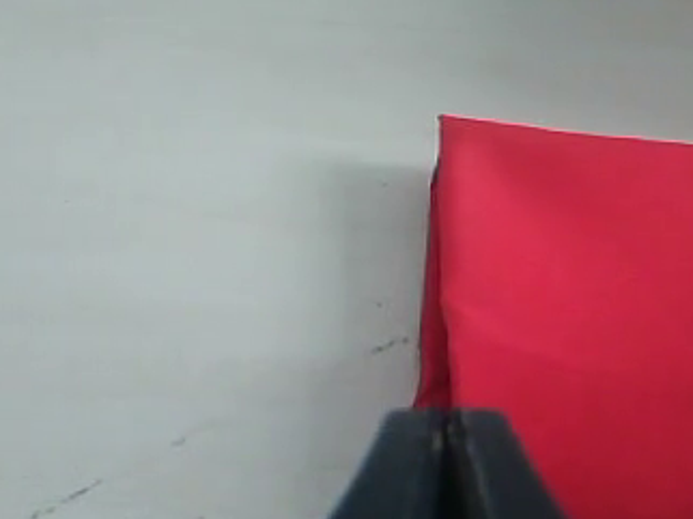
To get the cloth at (666, 306) more centred, should the arm rotate the camera a bit right?
Options: yes | no
Answer: yes
Stitching this image onto the left end of a panorama, would the cloth at (666, 306) sit nearer the stitch line than the far edge?
Options: no | yes
Answer: yes
